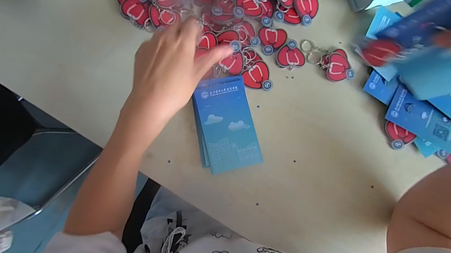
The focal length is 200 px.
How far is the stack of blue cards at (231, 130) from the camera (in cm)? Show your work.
Opposite edges: (212, 78), (234, 169)
Physical size ≈ 14.9 cm
Size in the image = sqrt((234 - 212)^2 + (169 - 78)^2) = 94 px
Distance = focal length * physical size / size in the image = 200 * 14.9 / 94 = 31.7 cm
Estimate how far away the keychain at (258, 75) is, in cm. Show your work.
Opposite edges: (241, 74), (269, 74)
Physical size ≈ 4.7 cm
Size in the image = 269 - 241 = 28 px
Distance = focal length * physical size / size in the image = 200 * 4.7 / 28 = 33.6 cm
